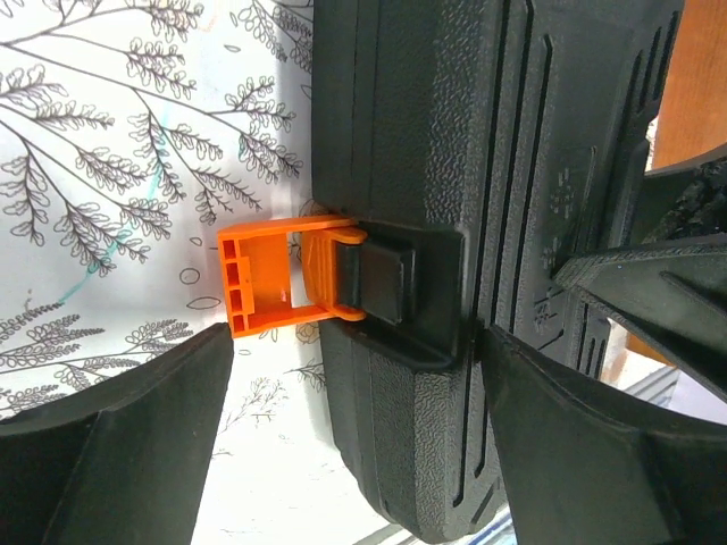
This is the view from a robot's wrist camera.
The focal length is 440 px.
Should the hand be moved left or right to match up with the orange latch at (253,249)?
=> Left, I think.
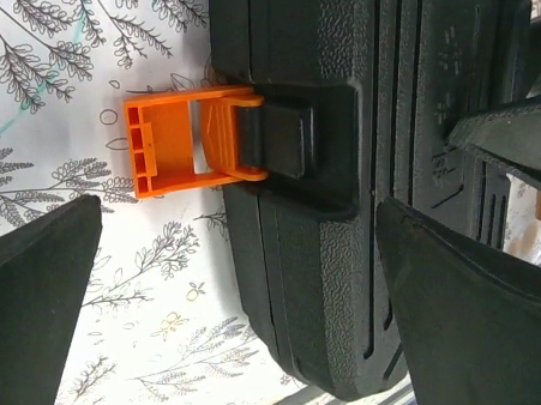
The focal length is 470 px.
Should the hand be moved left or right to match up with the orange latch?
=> Left, I think.
